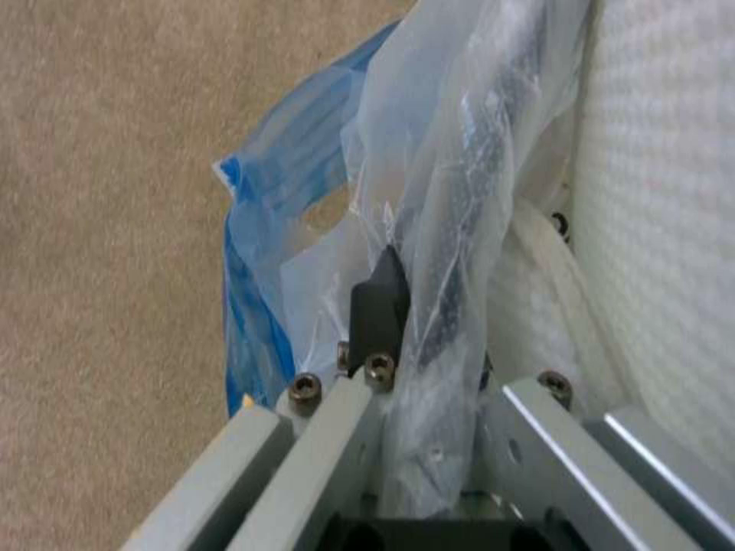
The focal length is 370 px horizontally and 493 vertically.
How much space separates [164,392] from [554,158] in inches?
17.42

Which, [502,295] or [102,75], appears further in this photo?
[102,75]

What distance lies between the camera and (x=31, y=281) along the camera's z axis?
0.39 m

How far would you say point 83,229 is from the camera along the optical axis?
0.40 meters

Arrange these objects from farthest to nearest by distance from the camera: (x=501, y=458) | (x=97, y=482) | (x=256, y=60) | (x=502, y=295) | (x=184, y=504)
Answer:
(x=256, y=60) > (x=97, y=482) > (x=502, y=295) > (x=501, y=458) > (x=184, y=504)

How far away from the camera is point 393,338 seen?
0.361 feet

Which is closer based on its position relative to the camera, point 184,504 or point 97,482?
point 184,504

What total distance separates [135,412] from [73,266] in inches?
5.38

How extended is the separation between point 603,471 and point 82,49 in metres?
0.55

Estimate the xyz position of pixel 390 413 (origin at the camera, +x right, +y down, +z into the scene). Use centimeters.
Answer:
(0.6, 2.6, 9.5)

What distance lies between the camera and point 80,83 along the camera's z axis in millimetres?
410

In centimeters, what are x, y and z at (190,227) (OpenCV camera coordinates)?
(-20.8, -4.4, 44.0)

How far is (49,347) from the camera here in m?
0.39

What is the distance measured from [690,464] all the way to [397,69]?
0.13 metres

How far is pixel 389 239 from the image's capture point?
0.15 m

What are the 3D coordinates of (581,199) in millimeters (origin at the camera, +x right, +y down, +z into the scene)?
(76, -21, 131)

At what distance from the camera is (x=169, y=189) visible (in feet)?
1.43

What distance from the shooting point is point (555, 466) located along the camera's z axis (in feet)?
0.24

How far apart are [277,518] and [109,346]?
1.458 ft

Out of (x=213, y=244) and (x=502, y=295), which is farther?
(x=213, y=244)

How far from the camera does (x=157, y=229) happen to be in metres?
0.43

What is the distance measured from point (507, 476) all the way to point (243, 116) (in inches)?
18.17

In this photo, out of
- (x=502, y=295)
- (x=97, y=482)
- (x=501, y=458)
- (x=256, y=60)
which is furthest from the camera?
(x=256, y=60)
